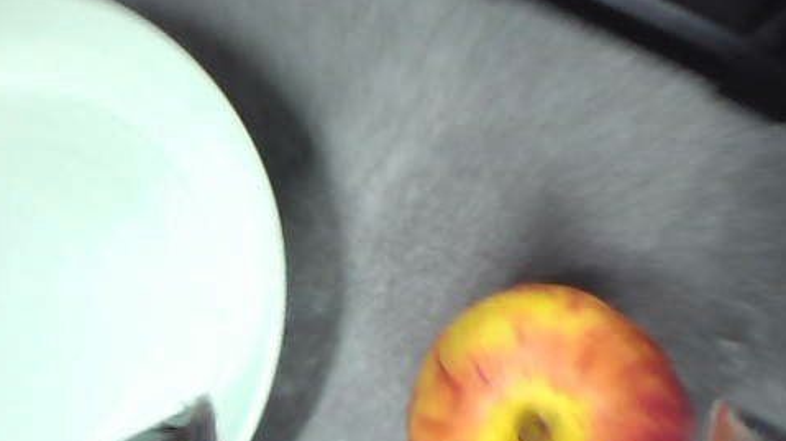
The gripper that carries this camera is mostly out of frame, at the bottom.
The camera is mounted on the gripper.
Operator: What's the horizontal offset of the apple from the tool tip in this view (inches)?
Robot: 0.7 inches to the right.
